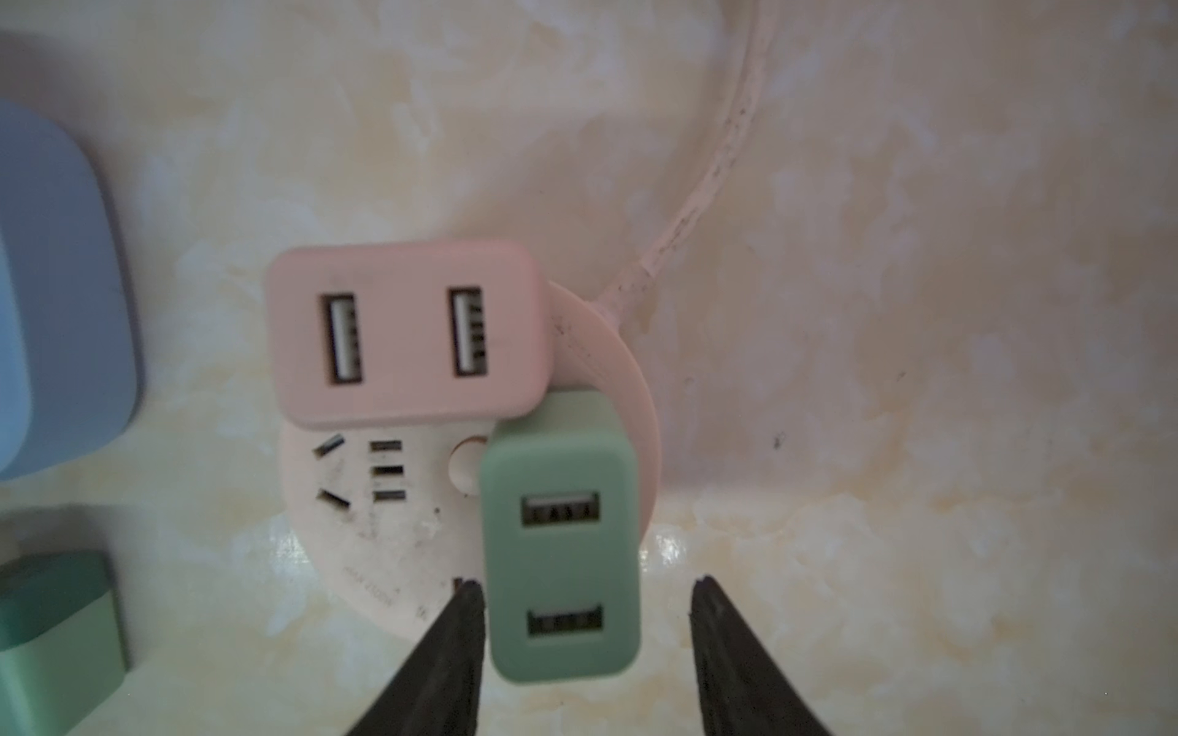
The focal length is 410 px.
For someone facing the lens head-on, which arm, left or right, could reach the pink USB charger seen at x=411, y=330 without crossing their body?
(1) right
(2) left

(1) right

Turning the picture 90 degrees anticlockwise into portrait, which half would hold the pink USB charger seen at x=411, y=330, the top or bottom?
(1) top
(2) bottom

(2) bottom

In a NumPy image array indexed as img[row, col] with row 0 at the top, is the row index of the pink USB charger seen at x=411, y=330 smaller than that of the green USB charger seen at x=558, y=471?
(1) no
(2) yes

(2) yes

